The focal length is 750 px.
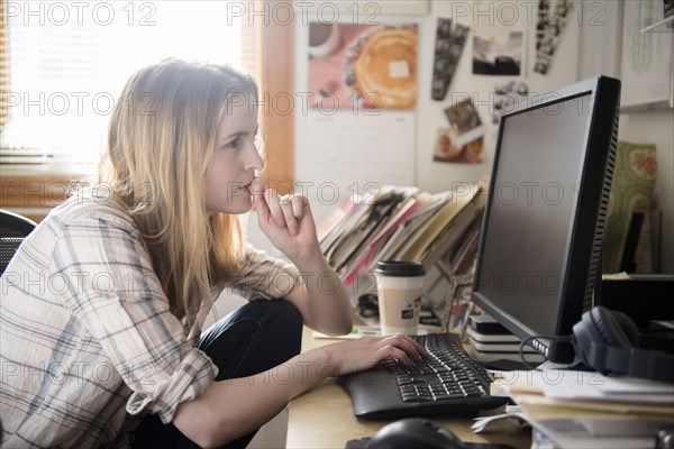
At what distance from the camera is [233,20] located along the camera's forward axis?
213 cm

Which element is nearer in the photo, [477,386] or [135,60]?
[477,386]

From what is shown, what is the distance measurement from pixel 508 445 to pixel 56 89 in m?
1.73

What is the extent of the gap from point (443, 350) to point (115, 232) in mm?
565

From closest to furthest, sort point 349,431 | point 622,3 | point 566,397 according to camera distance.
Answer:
1. point 566,397
2. point 349,431
3. point 622,3

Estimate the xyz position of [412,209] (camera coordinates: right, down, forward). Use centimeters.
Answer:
(17, -3, 173)

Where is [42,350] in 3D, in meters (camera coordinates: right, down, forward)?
(-0.45, 0.19, 1.15)

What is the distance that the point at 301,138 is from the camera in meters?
2.11

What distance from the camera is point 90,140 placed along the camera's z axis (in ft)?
7.09

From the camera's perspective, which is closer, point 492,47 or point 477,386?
point 477,386

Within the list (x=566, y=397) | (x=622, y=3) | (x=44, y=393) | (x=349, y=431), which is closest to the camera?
(x=566, y=397)

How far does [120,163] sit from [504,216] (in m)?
0.68

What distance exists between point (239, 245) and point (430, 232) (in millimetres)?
458

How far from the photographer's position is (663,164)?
176cm

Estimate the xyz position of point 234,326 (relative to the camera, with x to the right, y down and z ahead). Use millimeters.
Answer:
(-191, 189, 1397)

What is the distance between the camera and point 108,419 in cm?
124

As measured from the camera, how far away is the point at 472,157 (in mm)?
2105

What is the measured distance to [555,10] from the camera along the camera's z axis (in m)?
2.08

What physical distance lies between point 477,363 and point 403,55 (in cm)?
111

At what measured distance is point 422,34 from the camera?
2086mm

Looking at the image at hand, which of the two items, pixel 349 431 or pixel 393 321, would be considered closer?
pixel 349 431

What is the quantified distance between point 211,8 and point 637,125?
1.19 metres

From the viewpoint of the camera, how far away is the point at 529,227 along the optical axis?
1181 millimetres
